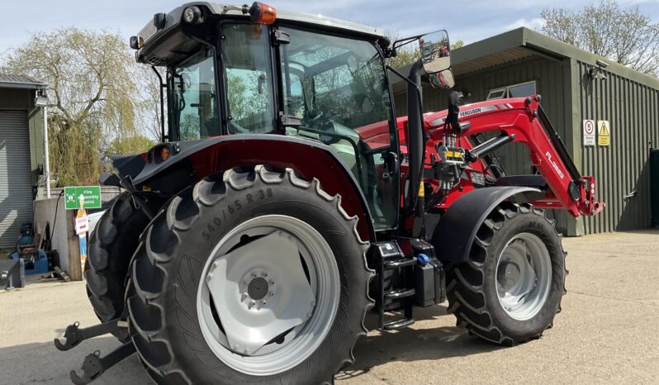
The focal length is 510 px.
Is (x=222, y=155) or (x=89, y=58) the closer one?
(x=222, y=155)

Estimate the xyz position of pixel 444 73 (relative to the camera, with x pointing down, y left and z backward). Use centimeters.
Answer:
(-91, -88, -384)

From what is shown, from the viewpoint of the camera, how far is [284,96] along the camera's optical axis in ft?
11.2

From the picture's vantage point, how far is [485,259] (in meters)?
3.89

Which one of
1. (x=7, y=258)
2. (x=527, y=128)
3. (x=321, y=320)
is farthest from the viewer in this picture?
(x=7, y=258)

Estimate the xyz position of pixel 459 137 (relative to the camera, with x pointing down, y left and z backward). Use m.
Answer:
(-0.50, -1.18, -4.60)

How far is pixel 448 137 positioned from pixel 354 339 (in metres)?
2.03

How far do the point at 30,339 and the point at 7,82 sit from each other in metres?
8.06

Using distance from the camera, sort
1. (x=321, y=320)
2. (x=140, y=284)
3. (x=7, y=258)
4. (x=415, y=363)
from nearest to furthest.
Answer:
1. (x=140, y=284)
2. (x=321, y=320)
3. (x=415, y=363)
4. (x=7, y=258)

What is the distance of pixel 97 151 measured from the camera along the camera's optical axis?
60.0 ft

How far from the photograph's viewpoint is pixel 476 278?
3871mm

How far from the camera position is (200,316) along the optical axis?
2754 millimetres

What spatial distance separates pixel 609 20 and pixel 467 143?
2361 centimetres

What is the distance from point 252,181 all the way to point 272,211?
0.21 metres

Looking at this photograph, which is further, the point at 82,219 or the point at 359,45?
the point at 82,219

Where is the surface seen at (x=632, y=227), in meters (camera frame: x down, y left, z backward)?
(0.84, -7.28, -12.16)

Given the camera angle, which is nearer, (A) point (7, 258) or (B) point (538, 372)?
(B) point (538, 372)

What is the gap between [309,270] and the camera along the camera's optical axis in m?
3.23

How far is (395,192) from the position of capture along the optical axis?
394cm

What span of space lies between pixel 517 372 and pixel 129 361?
9.68 feet

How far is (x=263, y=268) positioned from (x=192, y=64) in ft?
5.54

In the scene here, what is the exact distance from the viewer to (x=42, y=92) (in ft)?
38.4

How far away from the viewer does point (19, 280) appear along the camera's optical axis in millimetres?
7766
